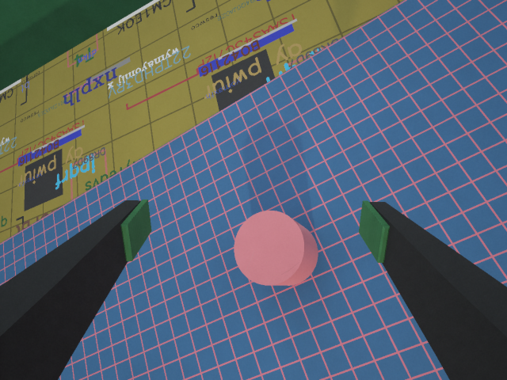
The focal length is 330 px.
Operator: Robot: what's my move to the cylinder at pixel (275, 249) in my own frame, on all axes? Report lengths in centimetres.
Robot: Right 1.0 cm; down 3.3 cm; forward 3.3 cm
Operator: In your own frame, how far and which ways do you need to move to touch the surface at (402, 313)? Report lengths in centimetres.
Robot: Right 7.2 cm; down 6.4 cm; forward 2.5 cm
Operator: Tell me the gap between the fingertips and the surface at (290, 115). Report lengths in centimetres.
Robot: 11.4 cm
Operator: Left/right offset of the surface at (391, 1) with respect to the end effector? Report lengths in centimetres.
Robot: Right 8.6 cm
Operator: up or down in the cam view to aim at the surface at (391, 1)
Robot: Up
